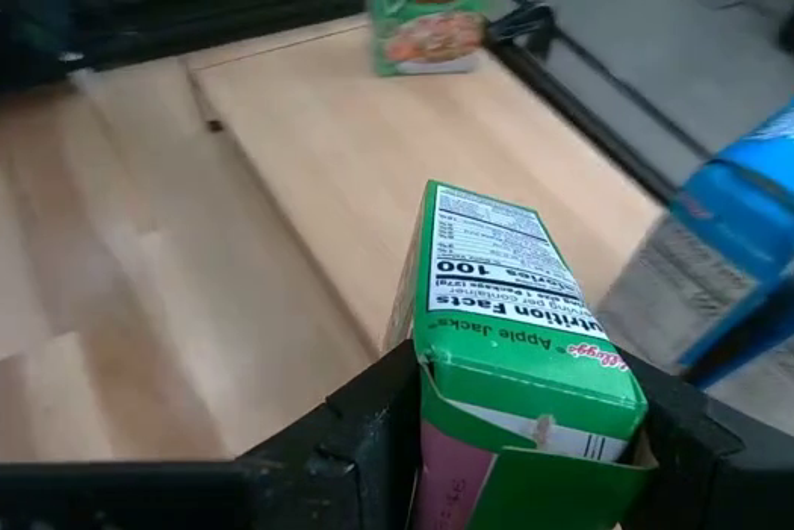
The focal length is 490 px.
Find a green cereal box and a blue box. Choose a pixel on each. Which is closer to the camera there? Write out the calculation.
Green cereal box: at (427, 43), depth ~ 32.9 cm
Blue box: at (770, 196), depth ~ 14.2 cm
Compare the depths: 14.2 < 32.9
Closer to the camera: blue box
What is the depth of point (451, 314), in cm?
8.2
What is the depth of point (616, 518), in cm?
7.6
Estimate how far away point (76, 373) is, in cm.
25.0
